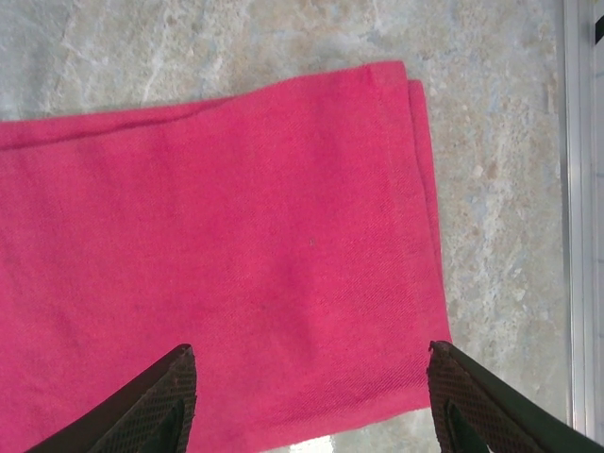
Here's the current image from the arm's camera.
The photo places the spot at [475, 346] at a depth of 245 mm.
Between the spot at [30, 220] and the spot at [560, 310], the more distant from the lens is the spot at [560, 310].
The spot at [537, 326] has a depth from the camera of 250 mm.
The depth of the spot at [296, 301] is 223 mm.
The estimated depth of the spot at [225, 243] from the camera is 213 mm.
The z-distance from the camera to the spot at [434, 57] is 222 mm.
The distance of the spot at [434, 57] from the spot at [296, 301] is about 169 mm.
